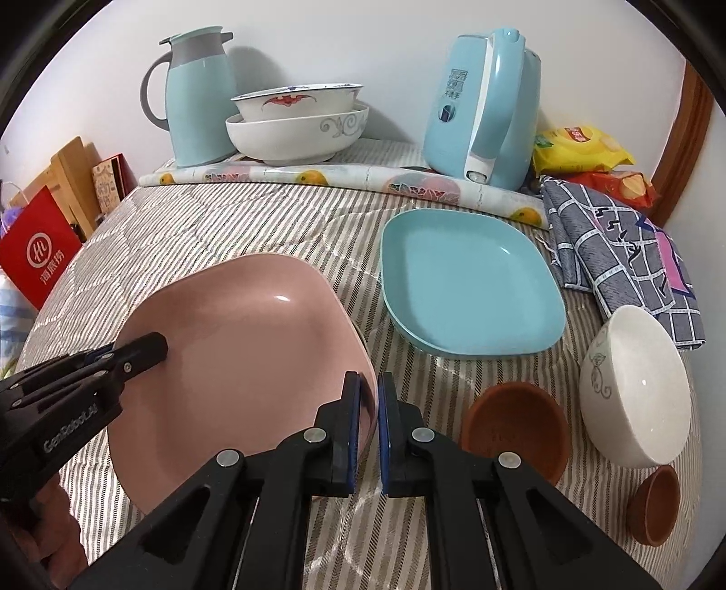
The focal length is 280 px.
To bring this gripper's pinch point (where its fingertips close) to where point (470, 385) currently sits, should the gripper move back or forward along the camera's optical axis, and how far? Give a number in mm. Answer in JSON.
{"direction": "forward", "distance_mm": 40}

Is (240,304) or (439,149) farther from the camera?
(439,149)

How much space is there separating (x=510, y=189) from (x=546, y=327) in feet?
0.686

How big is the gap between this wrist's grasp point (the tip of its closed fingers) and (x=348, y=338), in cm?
2.7

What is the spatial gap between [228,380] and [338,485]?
11.4cm

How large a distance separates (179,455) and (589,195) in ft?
1.411

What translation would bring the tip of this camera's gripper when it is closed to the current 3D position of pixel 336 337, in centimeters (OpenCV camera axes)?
(-1.8, -2.1, 2.1)

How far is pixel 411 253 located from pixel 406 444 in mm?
177

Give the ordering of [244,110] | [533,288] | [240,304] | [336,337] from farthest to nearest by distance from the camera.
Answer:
1. [244,110]
2. [533,288]
3. [240,304]
4. [336,337]

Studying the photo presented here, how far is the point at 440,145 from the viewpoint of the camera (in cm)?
29.2

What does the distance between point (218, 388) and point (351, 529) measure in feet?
0.365

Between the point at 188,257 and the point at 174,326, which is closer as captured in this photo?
the point at 174,326

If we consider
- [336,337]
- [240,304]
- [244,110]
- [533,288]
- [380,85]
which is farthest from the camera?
[380,85]

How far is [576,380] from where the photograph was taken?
170 mm

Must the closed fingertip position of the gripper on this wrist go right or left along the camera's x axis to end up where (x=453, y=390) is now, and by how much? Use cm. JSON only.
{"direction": "right", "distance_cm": 5.3}

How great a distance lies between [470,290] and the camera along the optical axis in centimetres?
21.0

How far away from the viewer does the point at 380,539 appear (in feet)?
0.371

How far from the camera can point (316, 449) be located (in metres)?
0.069

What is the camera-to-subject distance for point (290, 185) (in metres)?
0.300

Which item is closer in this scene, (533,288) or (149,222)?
(533,288)

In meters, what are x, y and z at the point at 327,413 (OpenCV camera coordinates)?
(-0.014, 0.035, 0.089)

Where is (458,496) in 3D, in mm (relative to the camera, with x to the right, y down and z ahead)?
(21, 43, 51)

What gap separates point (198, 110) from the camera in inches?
10.78

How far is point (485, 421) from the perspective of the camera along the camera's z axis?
139 mm

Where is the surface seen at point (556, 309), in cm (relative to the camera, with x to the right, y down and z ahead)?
(14.2, 0.0, 17.7)

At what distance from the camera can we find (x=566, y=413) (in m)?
0.155

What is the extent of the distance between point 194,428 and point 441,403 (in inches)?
5.88
